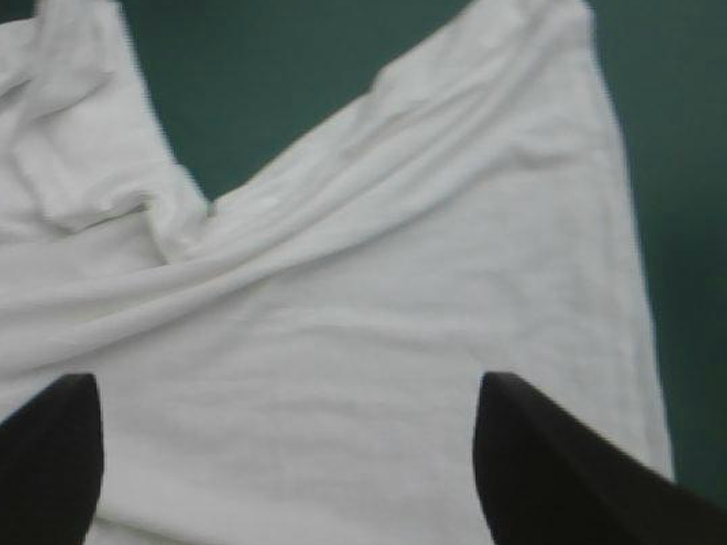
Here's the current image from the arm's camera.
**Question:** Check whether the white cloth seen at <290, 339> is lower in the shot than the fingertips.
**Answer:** No.

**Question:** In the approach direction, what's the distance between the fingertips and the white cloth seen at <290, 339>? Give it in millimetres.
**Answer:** Something like 225mm.

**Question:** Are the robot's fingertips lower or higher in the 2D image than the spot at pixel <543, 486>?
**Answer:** In the 2D image, the robot's fingertips appear higher than the spot at pixel <543, 486>.

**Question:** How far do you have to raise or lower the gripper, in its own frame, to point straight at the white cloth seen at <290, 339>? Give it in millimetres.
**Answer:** Shift 108mm down.

